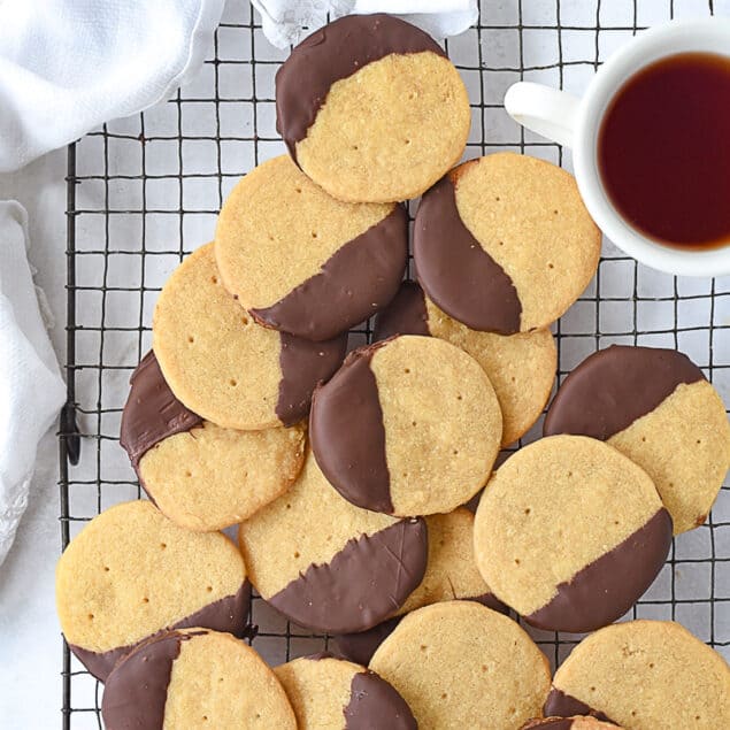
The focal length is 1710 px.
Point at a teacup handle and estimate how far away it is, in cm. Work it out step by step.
Position in the image: (543, 110)
Opposite edges: (507, 91), (574, 127)
Size in the image = sqrt((574 - 507)^2 + (127 - 91)^2) = 76 px
True size: about 2.3 cm
Distance = focal length * true size / size in the image = 1710 * 2.3 / 76 = 51.7 cm
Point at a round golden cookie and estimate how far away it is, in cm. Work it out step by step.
Position in the image: (570, 532)
Opposite edges: (529, 445), (614, 620)
Size in the image = sqrt((614 - 529)^2 + (620 - 445)^2) = 195 px
True size: about 6.2 cm
Distance = focal length * true size / size in the image = 1710 * 6.2 / 195 = 54.4 cm
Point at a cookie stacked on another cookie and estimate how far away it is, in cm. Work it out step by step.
Position in the image: (144, 584)
Opposite edges: (56, 600), (245, 568)
Size in the image = sqrt((245 - 56)^2 + (600 - 568)^2) = 192 px
True size: about 6.1 cm
Distance = focal length * true size / size in the image = 1710 * 6.1 / 192 = 54.3 cm
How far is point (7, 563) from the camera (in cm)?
59.1
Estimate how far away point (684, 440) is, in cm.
54.9
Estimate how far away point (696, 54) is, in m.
0.523
